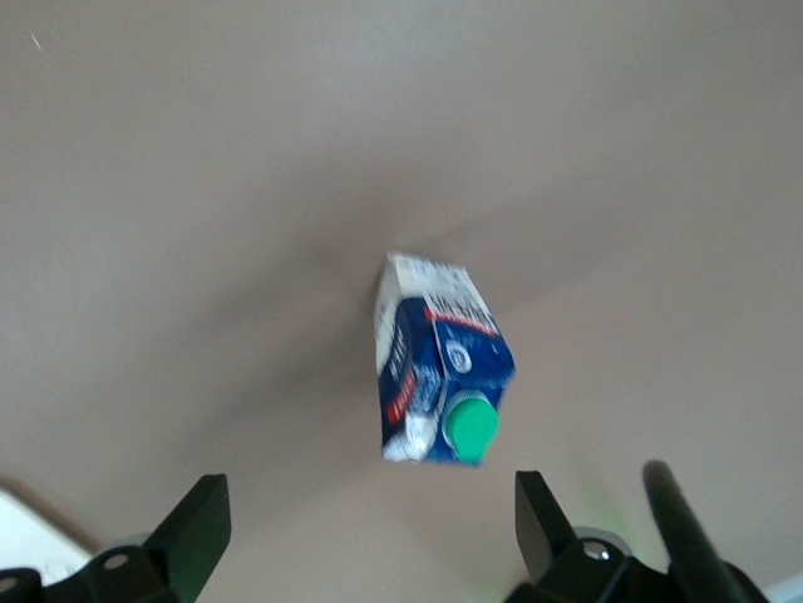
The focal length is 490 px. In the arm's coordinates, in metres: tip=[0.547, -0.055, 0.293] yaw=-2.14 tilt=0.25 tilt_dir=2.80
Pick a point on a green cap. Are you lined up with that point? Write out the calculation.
Green cap: pixel (472, 421)
Spot straight below the gripper: (369, 252)
Gap right in the image ≈ 0.056 m
Gap up in the image ≈ -0.047 m
Image right, in the arm's axes = (cos(yaw), sin(yaw)) = (cos(-2.14), sin(-2.14)) = (-0.539, -0.842)
Image up, in the arm's axes = (-sin(yaw), cos(yaw)) = (0.842, -0.539)
Move = gap right * image right + gap up * image up = 0.056 * (-0.539, -0.842) + (-0.047) * (0.842, -0.539) = (-0.070, -0.022) m
Goal = tip + move = (0.547, -0.055) + (-0.070, -0.022) = (0.477, -0.077) m
Length of the move = sqrt((-0.070)^2 + (-0.022)^2) = 0.073 m
Lined up (within 0.02 m)? 0.073 >= 0.02, so no
